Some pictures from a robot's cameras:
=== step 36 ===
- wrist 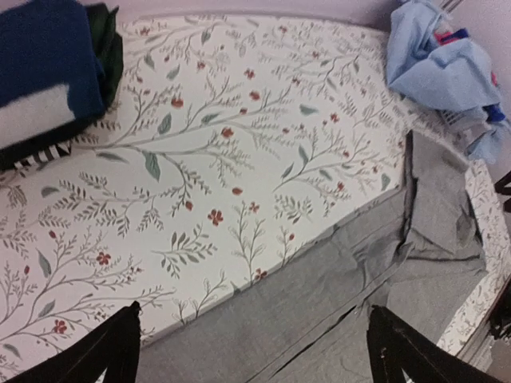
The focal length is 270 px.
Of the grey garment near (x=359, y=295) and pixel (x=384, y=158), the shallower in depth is the grey garment near (x=359, y=295).
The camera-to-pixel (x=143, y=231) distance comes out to 26.1cm.
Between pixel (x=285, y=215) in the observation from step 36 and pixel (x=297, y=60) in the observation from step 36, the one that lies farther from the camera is pixel (x=297, y=60) in the observation from step 36.
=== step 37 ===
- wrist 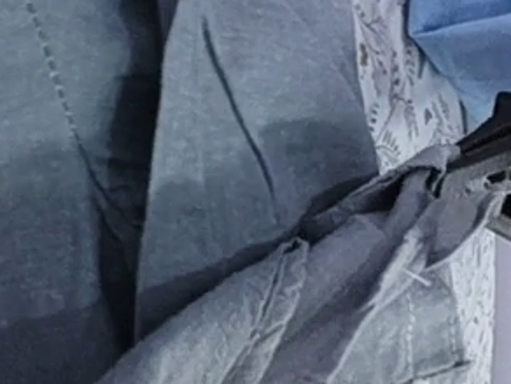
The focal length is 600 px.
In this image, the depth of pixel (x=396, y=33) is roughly 35.9cm.
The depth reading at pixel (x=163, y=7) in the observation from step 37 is 14.6cm.
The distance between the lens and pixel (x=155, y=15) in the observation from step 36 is 35.6cm.
